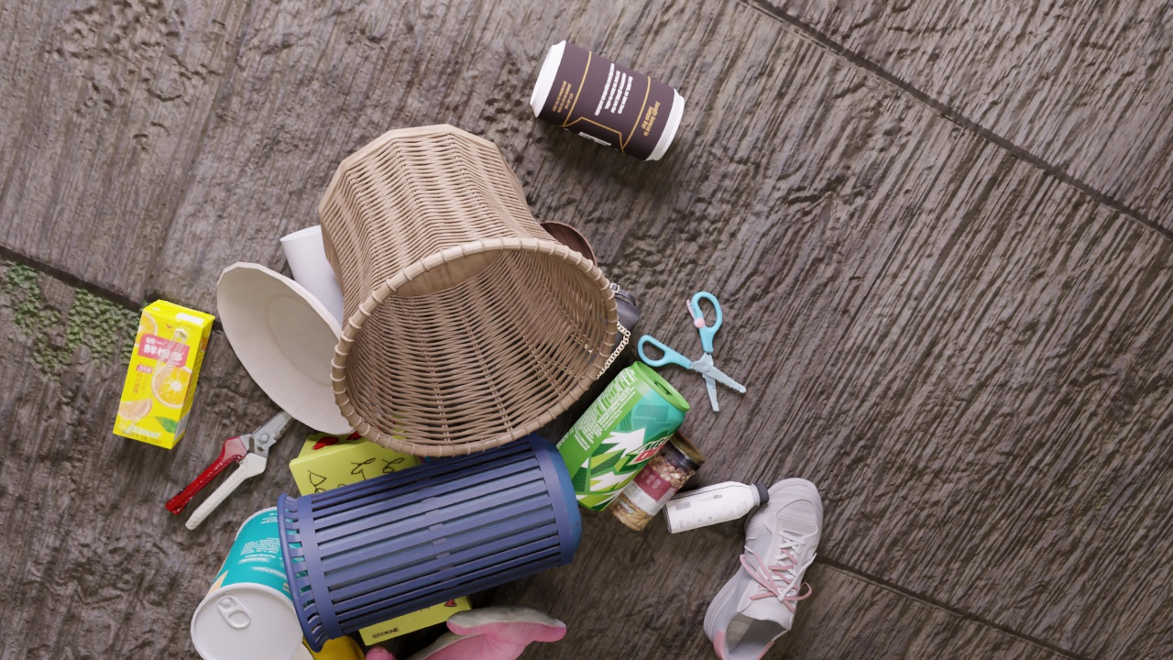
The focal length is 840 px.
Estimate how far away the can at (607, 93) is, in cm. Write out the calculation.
Opposite edges: (538, 75), (676, 133)
True size across the line of sight ~ 13.8 cm
Apparent size = sqrt((676 - 538)**2 + (133 - 75)**2) = 150 px
Depth = focal length * true size / apparent size = 840 * 13.8 / 150 = 77.3 cm
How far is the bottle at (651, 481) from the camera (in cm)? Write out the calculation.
Opposite edges: (693, 444), (621, 522)
True size across the line of sight ~ 11.4 cm
Apparent size = sqrt((693 - 621)**2 + (522 - 444)**2) = 106 px
Depth = focal length * true size / apparent size = 840 * 11.4 / 106 = 90.3 cm
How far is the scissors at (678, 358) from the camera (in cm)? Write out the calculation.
Opposite edges: (700, 291), (718, 411)
True size across the line of sight ~ 12.9 cm
Apparent size = sqrt((718 - 700)**2 + (411 - 291)**2) = 121 px
Depth = focal length * true size / apparent size = 840 * 12.9 / 121 = 89.6 cm
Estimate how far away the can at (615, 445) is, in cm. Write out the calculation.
Opposite edges: (674, 388), (576, 500)
True size across the line of sight ~ 15.3 cm
Apparent size = sqrt((674 - 576)**2 + (500 - 388)**2) = 149 px
Depth = focal length * true size / apparent size = 840 * 15.3 / 149 = 86.3 cm
